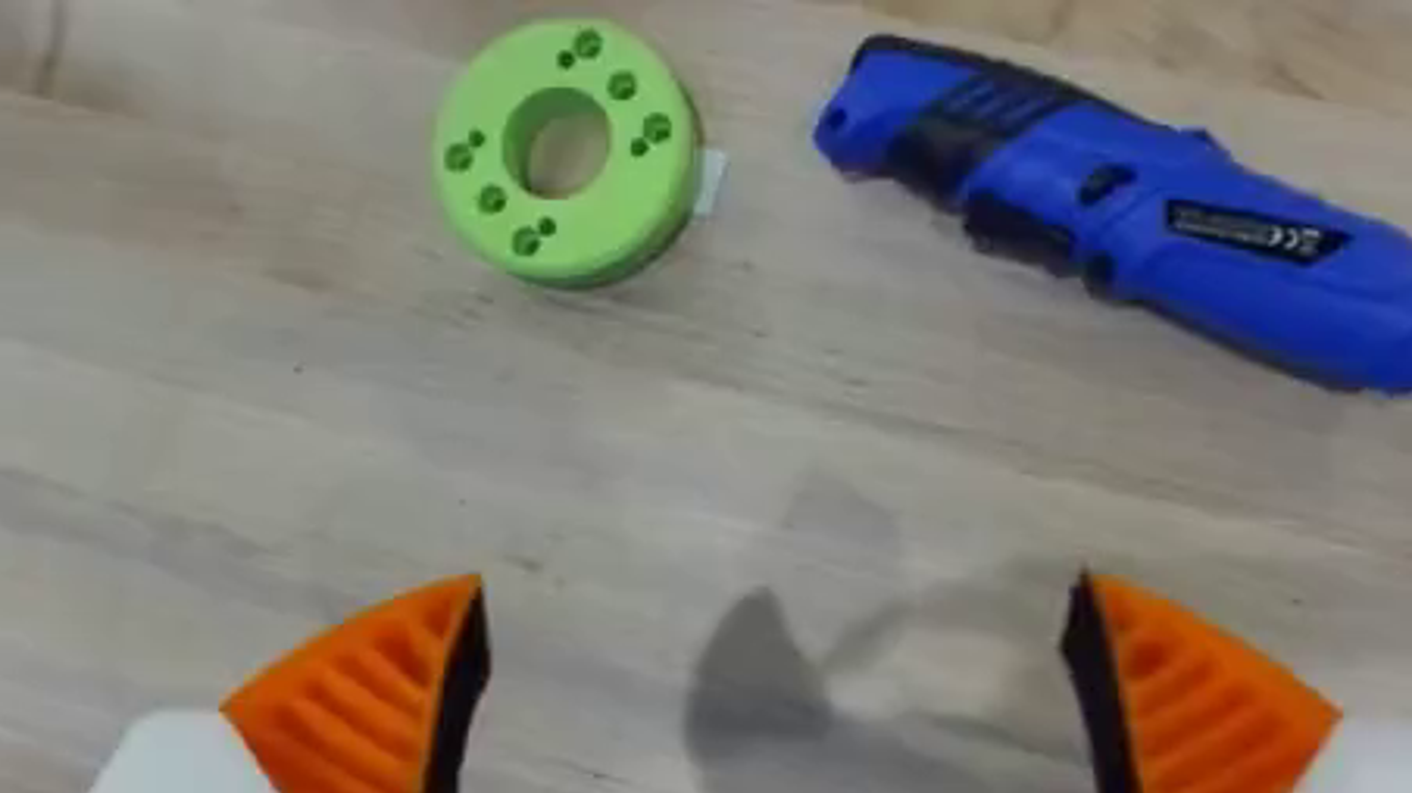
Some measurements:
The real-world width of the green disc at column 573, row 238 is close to 8.8 cm.
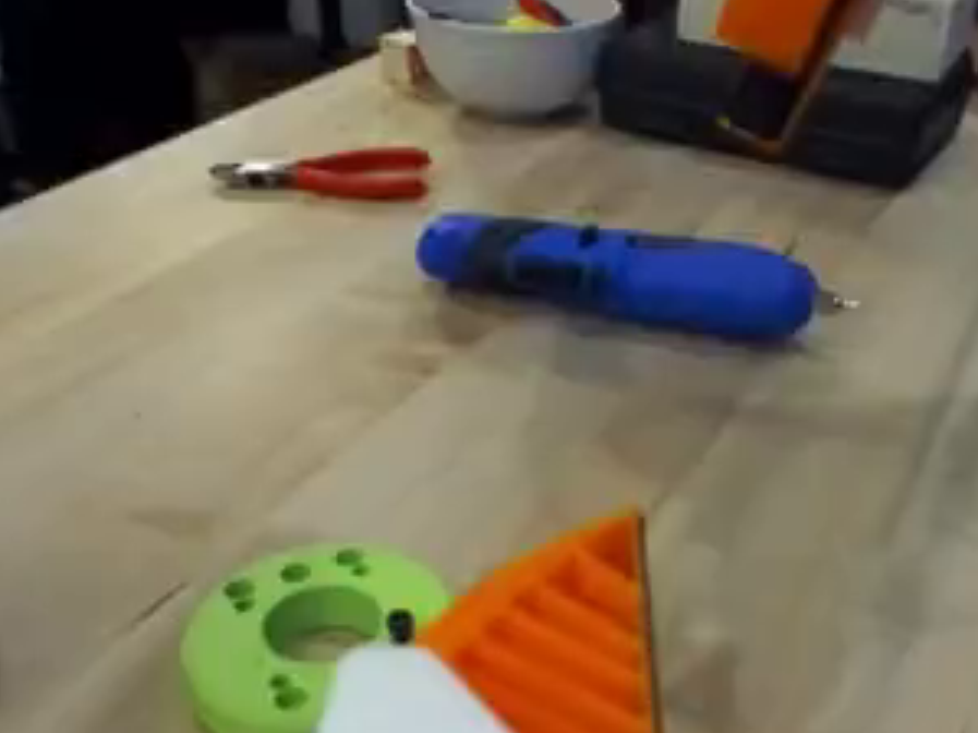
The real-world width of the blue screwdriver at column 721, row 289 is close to 4.2 cm.
